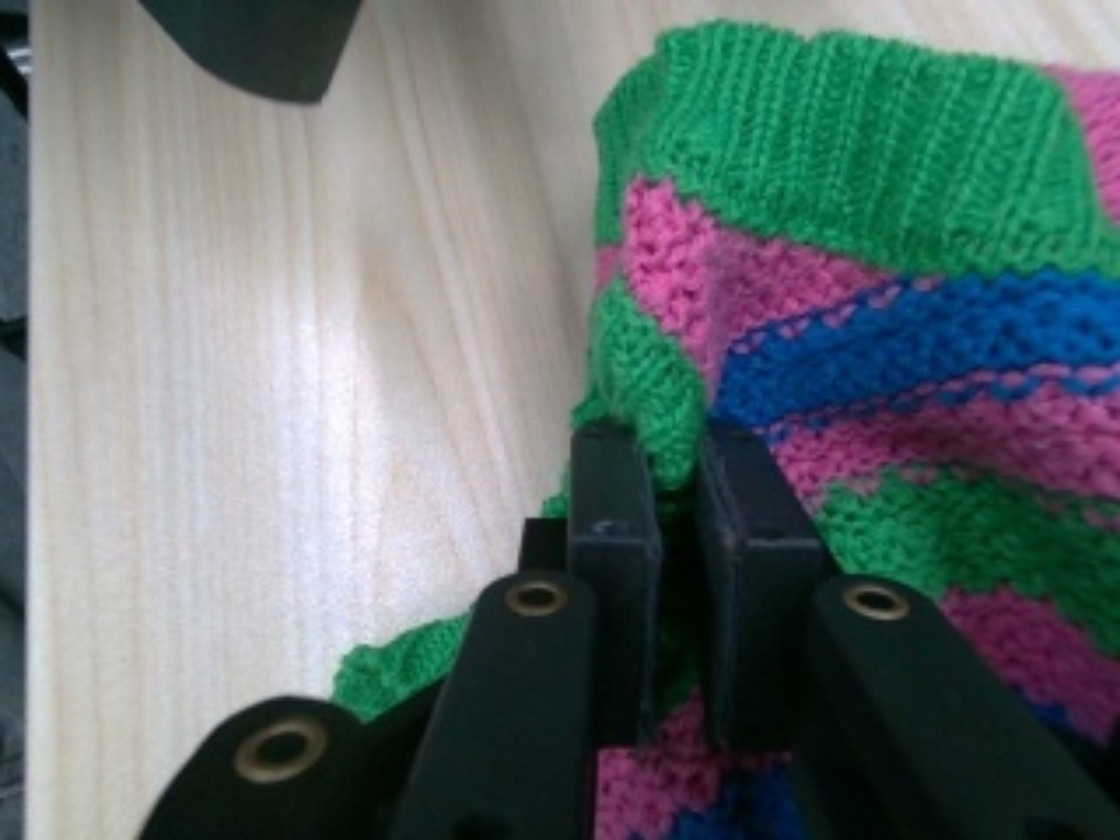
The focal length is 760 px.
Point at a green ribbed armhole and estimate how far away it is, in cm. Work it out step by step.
Location: (761, 113)
Endpoints: (595, 126), (1090, 171)
Size in the image = sqrt((1090 - 595)^2 + (171 - 126)^2) = 497 px
Actual size ≈ 6.4 cm
Distance from the camera = focal length * actual size / size in the image = 760 * 6.4 / 497 = 9.8 cm
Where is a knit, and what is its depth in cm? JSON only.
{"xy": [964, 260], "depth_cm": 8.4}
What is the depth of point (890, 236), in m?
0.089
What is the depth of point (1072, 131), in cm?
8.5
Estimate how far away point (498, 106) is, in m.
0.160
